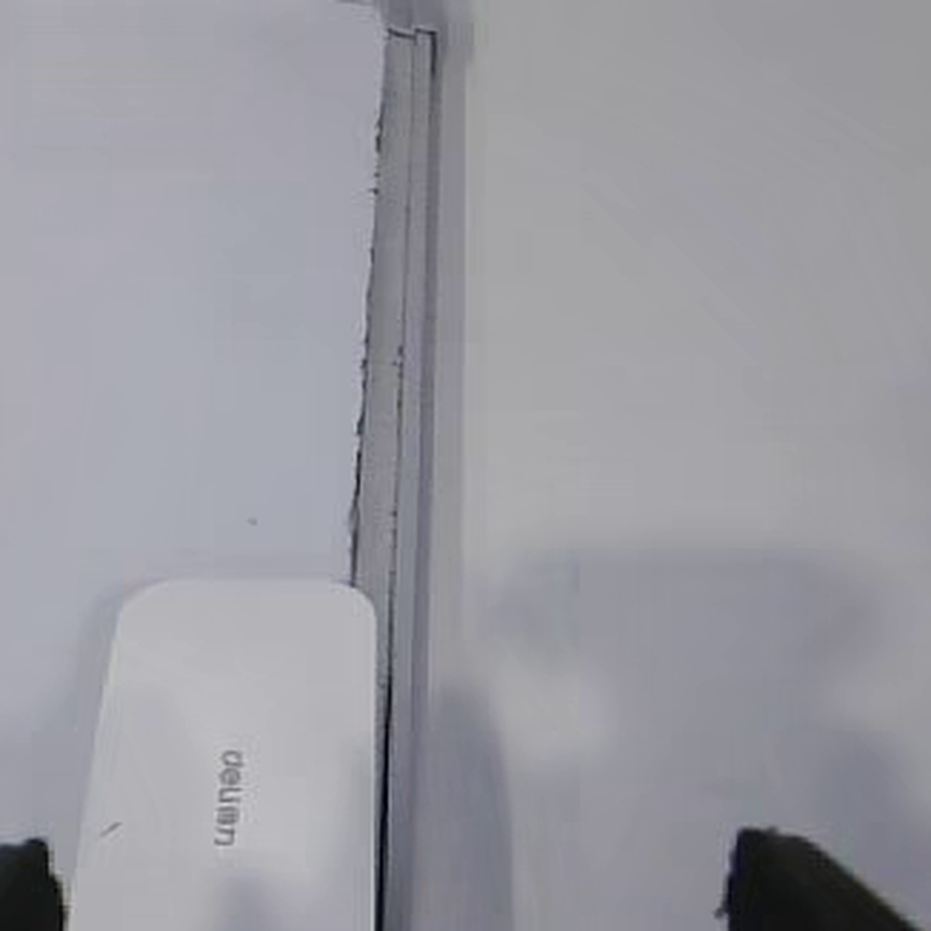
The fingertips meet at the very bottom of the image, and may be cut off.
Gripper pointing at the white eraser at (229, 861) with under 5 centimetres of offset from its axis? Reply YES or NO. NO.
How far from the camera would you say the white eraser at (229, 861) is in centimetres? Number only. 28.7
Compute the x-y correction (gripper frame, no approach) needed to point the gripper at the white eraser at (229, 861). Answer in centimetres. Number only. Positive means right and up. -3.0, -8.8
